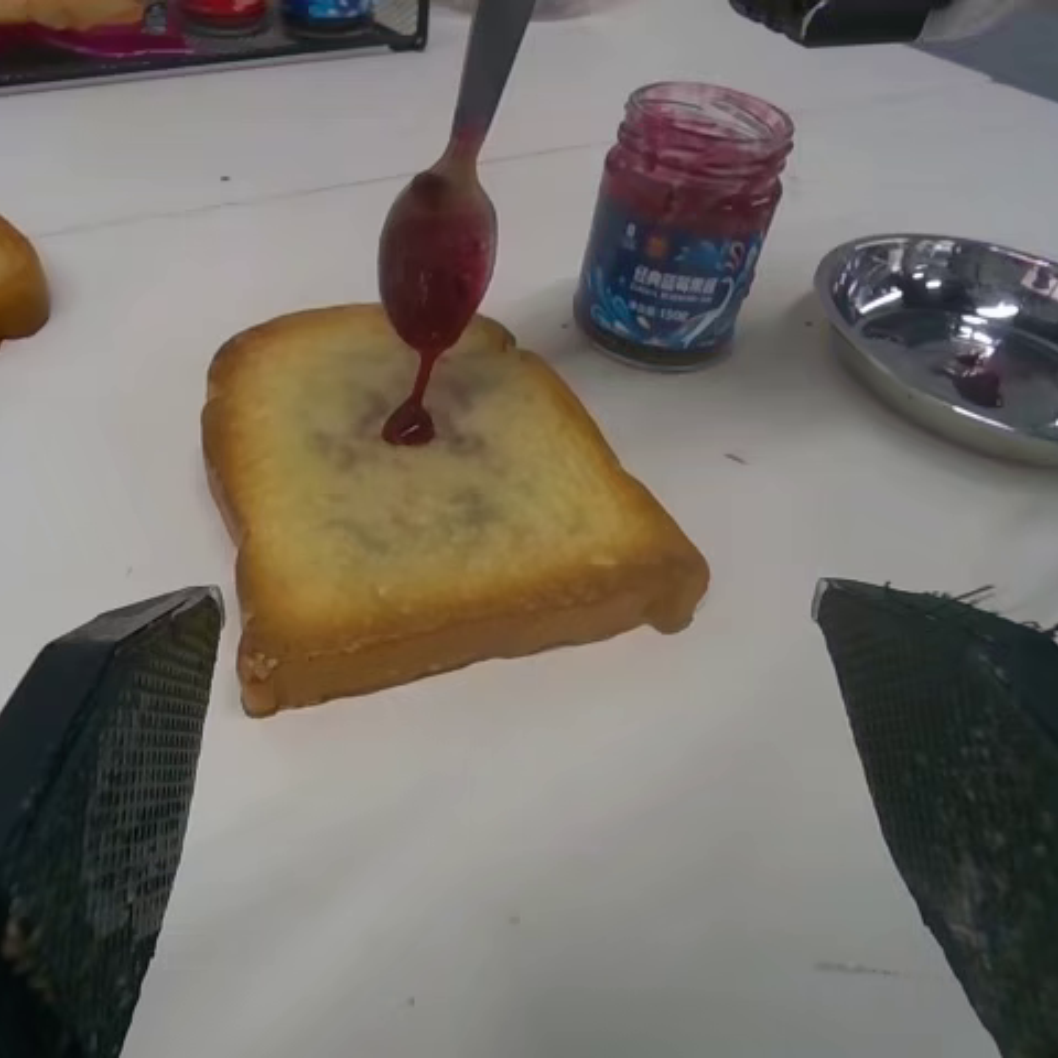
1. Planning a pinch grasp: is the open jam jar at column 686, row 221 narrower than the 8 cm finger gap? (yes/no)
Yes.
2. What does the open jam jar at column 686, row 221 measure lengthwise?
9.4 cm.
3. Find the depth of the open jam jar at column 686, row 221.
27.0 cm.
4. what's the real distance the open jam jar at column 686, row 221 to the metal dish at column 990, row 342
15.7 cm.
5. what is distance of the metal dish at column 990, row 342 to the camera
33.9 cm.
